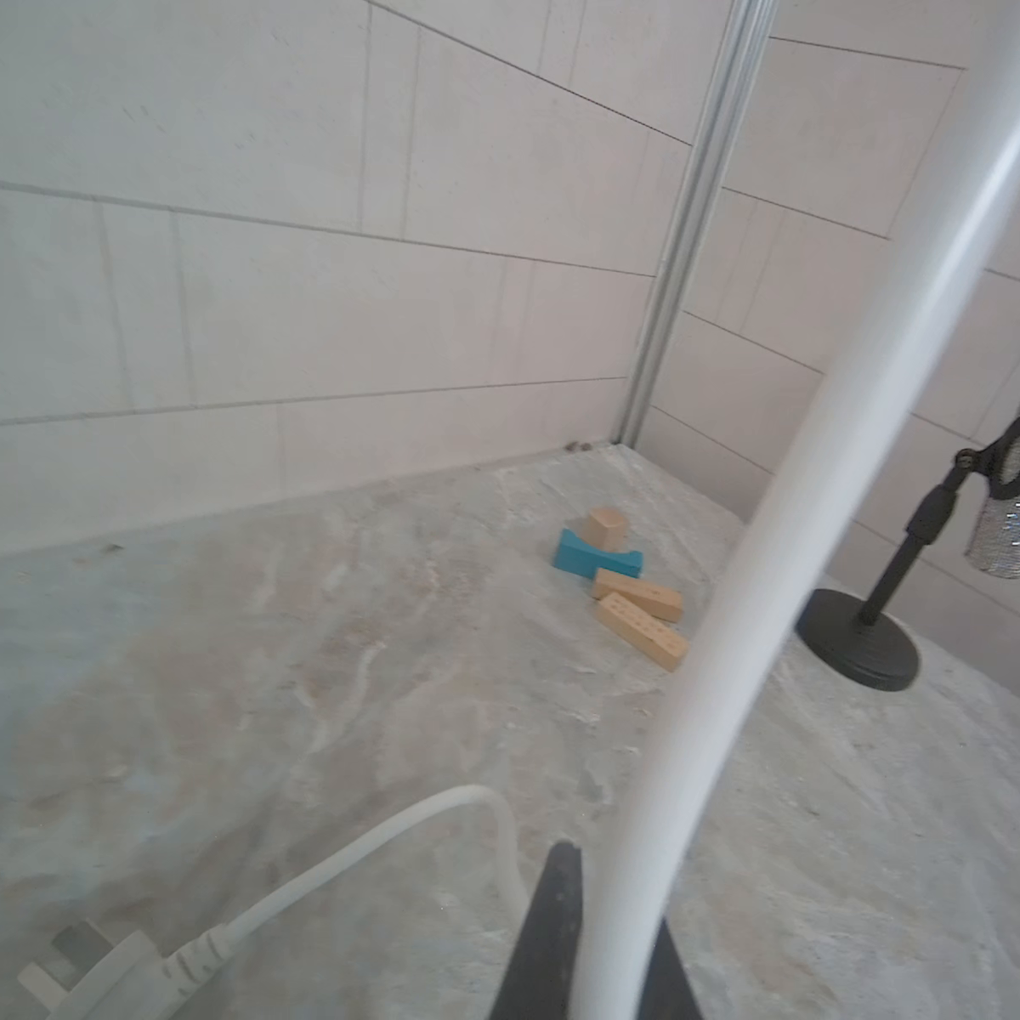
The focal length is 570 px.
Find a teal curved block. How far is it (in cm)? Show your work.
Pixel: (579, 558)
Opposite edges: (559, 547), (640, 572)
Size in pixels = sqrt((640 - 559)^2 + (572 - 547)^2) = 85 px
Physical size ≈ 7.1 cm
Distance = focal length * physical size / size in pixels = 570 * 7.1 / 85 = 47.6 cm
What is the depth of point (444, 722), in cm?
32.9
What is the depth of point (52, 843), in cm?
23.2
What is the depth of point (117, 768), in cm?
26.2
